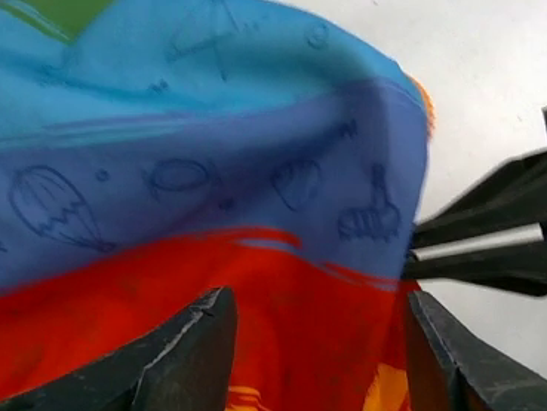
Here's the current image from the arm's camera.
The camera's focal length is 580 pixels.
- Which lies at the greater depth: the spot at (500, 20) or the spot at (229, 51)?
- the spot at (500, 20)
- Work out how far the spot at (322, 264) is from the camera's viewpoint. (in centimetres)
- about 17 centimeters
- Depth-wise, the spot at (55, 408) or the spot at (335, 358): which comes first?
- the spot at (55, 408)
